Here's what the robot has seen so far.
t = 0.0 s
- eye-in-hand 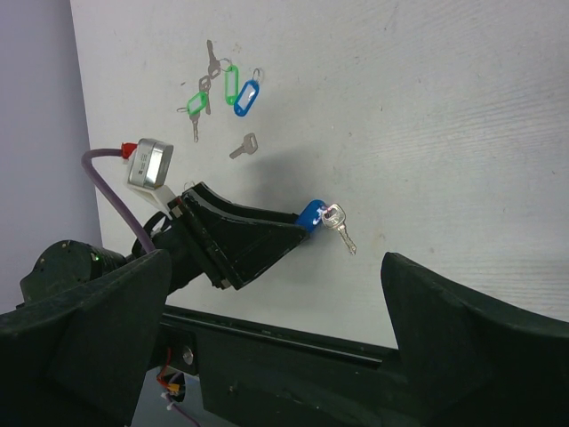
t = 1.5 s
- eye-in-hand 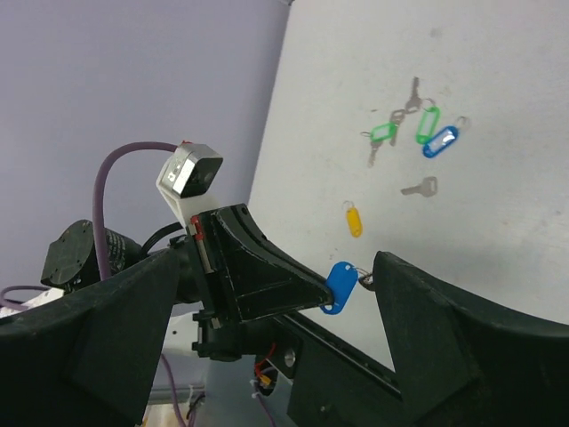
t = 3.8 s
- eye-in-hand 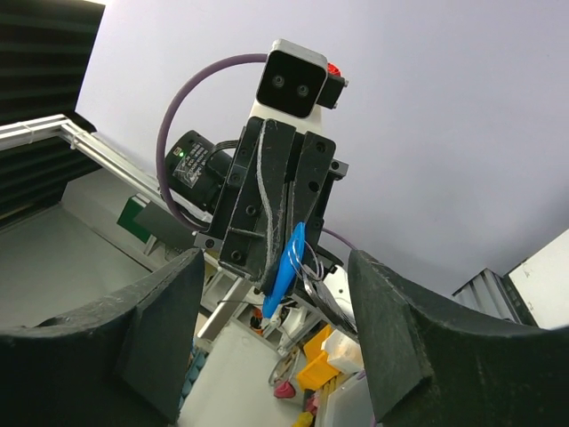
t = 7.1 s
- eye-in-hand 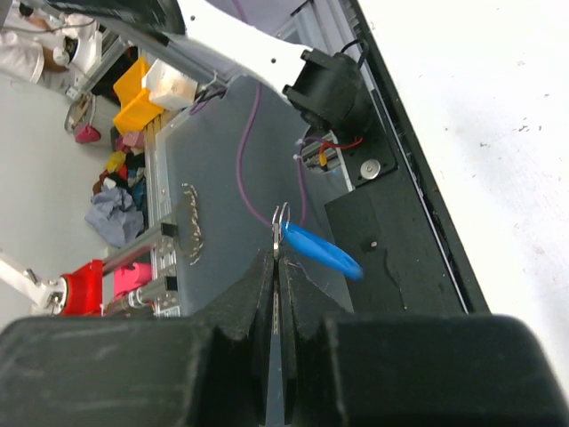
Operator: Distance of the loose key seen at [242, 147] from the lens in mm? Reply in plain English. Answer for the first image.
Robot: It's 438 mm away.
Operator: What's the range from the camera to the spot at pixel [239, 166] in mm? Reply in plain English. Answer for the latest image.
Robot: 673 mm from the camera.
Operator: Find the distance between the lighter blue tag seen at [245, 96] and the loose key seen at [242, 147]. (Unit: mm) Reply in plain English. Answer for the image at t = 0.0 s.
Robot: My estimate is 61 mm.
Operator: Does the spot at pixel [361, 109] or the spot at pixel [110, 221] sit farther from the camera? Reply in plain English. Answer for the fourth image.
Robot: the spot at pixel [110, 221]
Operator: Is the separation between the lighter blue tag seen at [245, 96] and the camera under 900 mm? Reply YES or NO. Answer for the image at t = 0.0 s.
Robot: YES
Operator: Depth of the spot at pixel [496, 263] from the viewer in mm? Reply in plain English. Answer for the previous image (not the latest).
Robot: Its depth is about 688 mm.
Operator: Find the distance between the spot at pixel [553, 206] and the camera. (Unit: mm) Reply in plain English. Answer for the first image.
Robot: The camera is 233 mm from the spot at pixel [553, 206].
